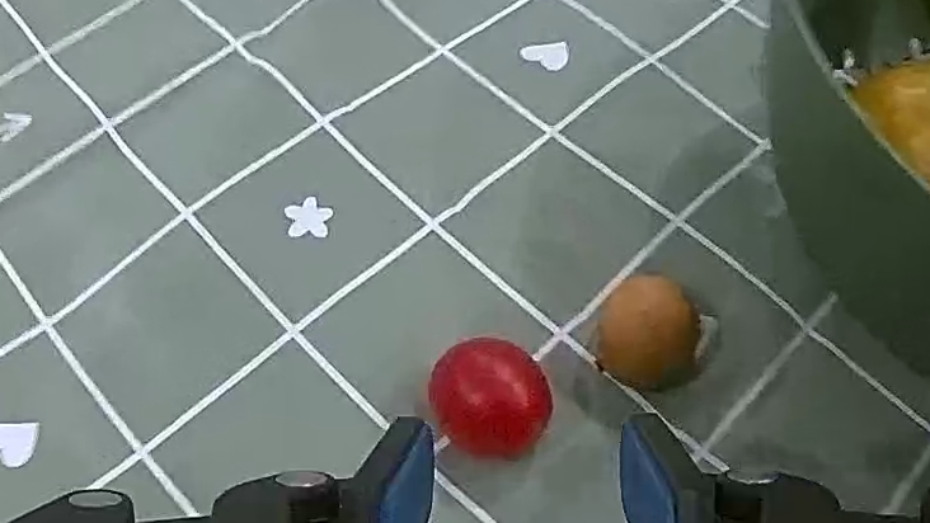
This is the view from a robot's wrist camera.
Input: narrower than 1.2 cm, the red round fruit? (Y/N)
Output: N.
Input: What's the range from the camera to the red round fruit?
Output: 20.7 cm, roughly.
